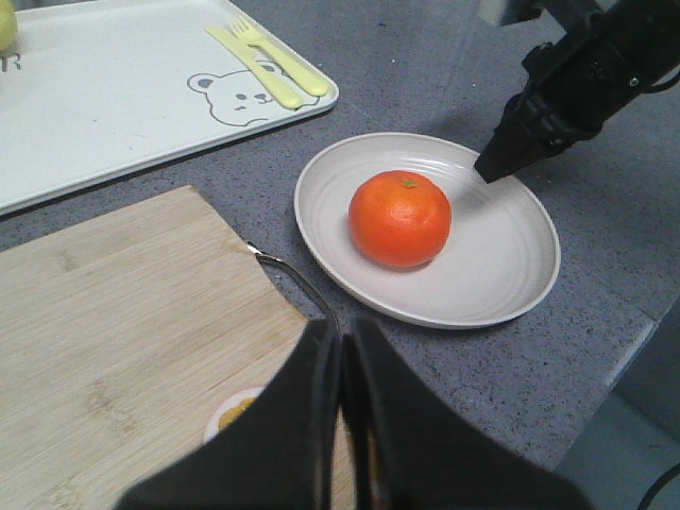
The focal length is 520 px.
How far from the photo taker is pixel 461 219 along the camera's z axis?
0.43m

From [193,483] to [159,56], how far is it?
0.53 m

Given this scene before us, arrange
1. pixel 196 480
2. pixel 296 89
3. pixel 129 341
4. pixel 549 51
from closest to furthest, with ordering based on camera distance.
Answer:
pixel 196 480 → pixel 129 341 → pixel 549 51 → pixel 296 89

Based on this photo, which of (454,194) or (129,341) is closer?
(129,341)

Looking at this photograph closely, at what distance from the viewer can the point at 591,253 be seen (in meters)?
0.43

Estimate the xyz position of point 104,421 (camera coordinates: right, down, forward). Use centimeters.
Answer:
(-11.6, 9.3, 25.8)

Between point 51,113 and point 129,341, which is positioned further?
point 51,113

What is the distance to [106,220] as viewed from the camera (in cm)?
34.6

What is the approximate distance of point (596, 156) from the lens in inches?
20.91

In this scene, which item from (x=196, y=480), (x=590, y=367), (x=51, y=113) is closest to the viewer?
(x=196, y=480)

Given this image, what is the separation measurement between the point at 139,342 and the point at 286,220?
147mm

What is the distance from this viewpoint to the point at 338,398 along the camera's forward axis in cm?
10.6

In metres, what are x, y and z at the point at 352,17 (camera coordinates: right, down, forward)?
(0.014, -0.275, 0.674)

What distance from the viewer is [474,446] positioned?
6.9 centimetres

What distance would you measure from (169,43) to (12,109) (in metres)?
0.18

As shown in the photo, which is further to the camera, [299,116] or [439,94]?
[439,94]

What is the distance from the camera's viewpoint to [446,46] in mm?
658

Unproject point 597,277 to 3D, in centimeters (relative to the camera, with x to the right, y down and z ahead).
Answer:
(20.0, 3.6, 40.8)

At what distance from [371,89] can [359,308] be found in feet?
0.94

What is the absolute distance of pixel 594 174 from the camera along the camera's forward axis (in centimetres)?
50.7

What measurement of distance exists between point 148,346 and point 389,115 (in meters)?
0.34

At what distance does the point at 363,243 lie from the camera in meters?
0.36

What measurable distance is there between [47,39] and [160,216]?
0.928ft
